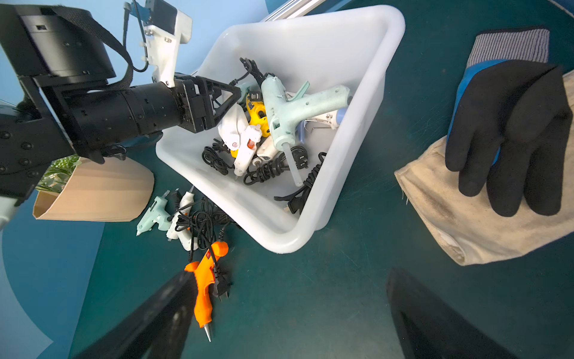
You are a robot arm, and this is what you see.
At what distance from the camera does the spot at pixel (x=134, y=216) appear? 57.2 centimetres.
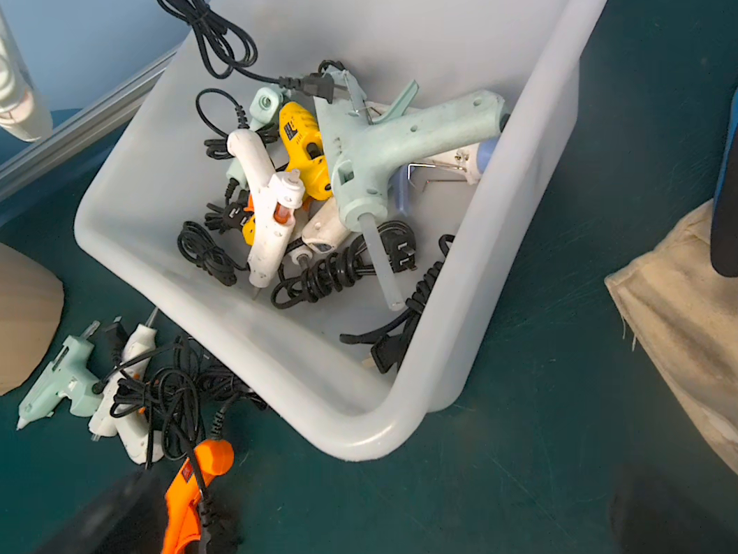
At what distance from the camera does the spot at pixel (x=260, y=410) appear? 42.1 centimetres.
